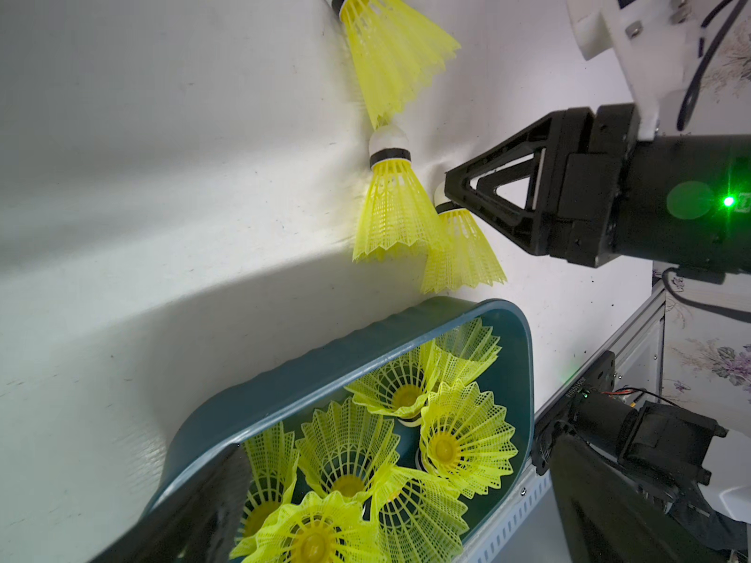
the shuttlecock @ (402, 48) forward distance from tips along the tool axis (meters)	0.14
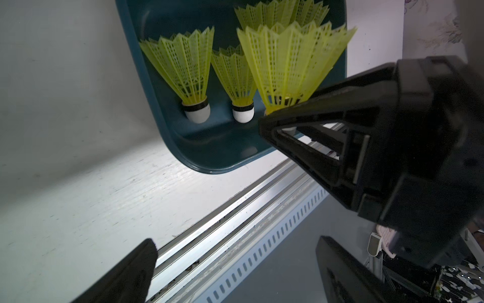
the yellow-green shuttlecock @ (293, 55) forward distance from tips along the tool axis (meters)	0.06
